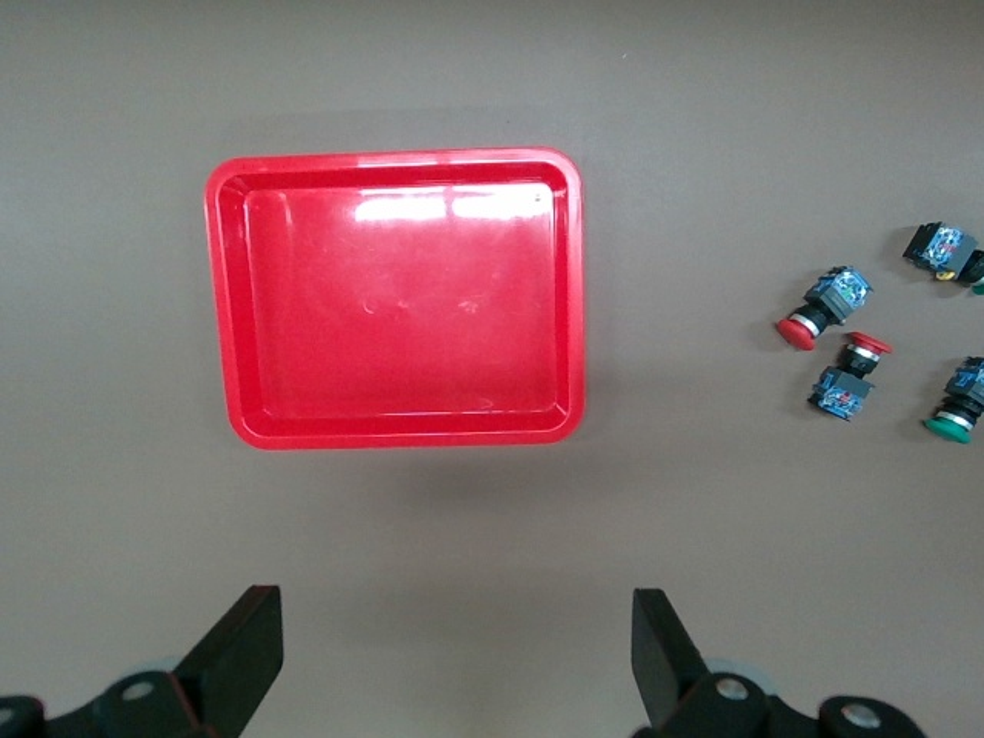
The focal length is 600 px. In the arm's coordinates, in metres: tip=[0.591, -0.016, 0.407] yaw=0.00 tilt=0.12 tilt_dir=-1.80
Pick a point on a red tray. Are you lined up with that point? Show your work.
Red tray: pixel (402, 291)
Going straight down, the gripper lands at: (497, 353)
Offset right in the picture ≈ -0.089 m
Offset up in the picture ≈ 0.061 m
Picture right, in the arm's axes = (cos(yaw), sin(yaw)) = (cos(0.00), sin(0.00)) = (1.000, 0.000)
Picture up, in the arm's axes = (-sin(yaw), cos(yaw)) = (0.000, 1.000)
Move = offset right · picture right + offset up · picture up = -0.089 · (1.000, 0.000) + 0.061 · (0.000, 1.000) = (-0.089, 0.061) m
Target = tip + move = (0.591, -0.016) + (-0.089, 0.061) = (0.502, 0.045) m
Distance to move = √((-0.089)² + 0.061²) = 0.108 m
Lined up (within 0.02 m)? 0.108 ≥ 0.02, so no
